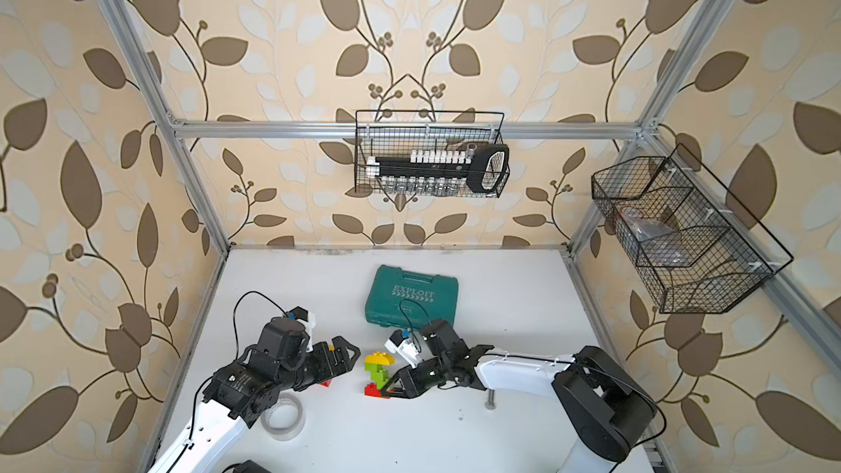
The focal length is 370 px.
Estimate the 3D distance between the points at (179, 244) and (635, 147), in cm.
122.4
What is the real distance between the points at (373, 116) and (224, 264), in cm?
68.9
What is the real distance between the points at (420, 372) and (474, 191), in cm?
45.8
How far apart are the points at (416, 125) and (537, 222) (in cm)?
54.3
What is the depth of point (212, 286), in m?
1.191
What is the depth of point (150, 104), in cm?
86.9
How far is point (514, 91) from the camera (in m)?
0.873
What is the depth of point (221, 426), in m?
0.471
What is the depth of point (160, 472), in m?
0.436
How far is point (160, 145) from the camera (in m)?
0.930
